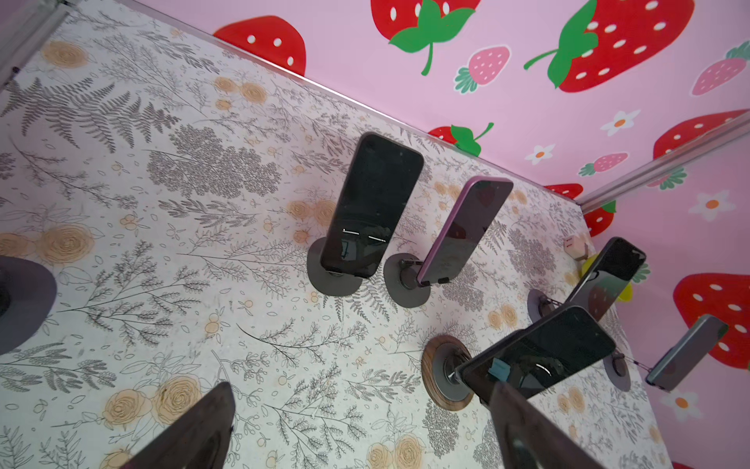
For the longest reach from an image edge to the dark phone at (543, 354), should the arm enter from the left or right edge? Left.
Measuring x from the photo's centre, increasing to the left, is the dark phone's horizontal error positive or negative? Negative.
